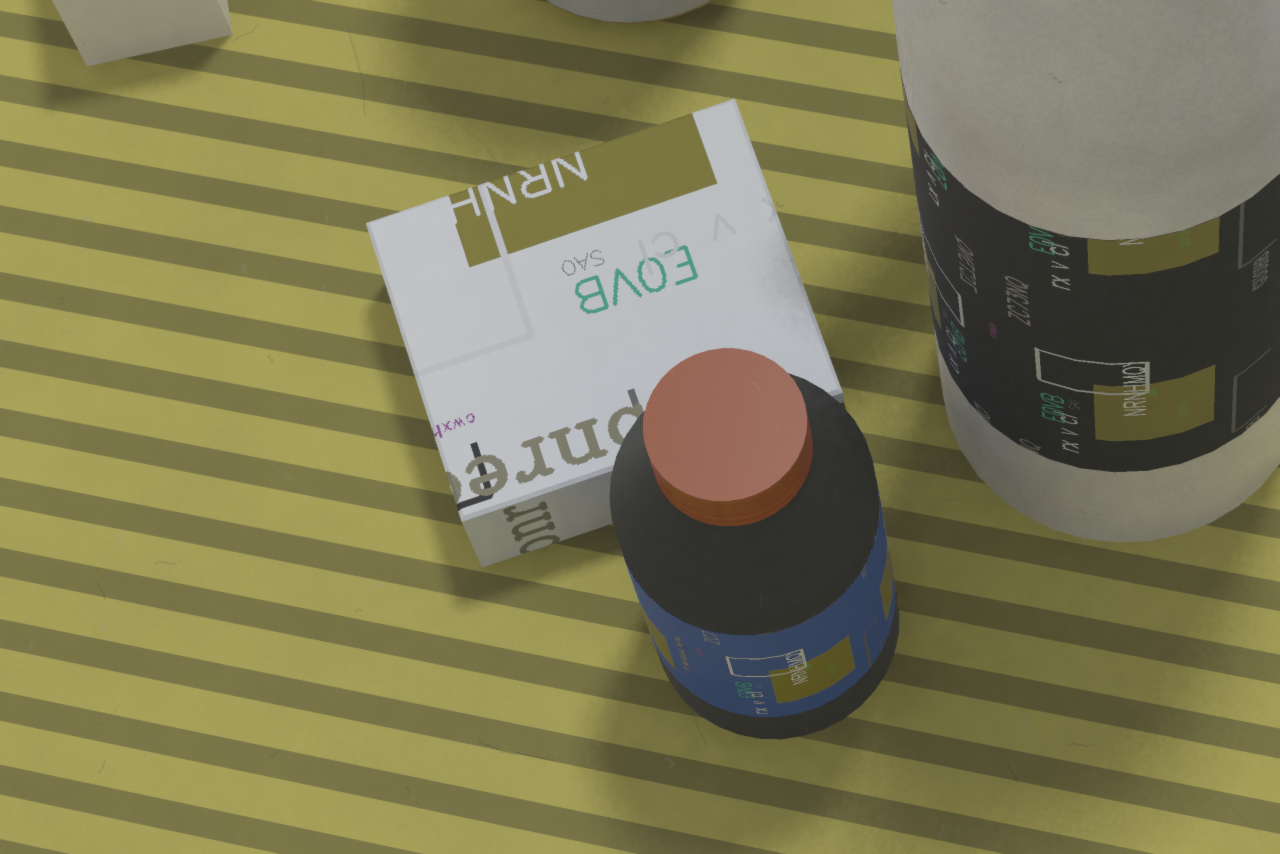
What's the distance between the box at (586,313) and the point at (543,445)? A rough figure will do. approx. 3cm
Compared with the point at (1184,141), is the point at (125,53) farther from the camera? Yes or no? yes
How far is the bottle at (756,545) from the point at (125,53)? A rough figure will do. approx. 23cm
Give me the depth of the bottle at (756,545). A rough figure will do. approx. 77cm
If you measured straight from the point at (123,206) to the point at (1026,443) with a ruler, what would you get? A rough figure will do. approx. 22cm
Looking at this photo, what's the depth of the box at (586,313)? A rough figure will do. approx. 85cm
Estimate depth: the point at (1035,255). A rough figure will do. approx. 73cm
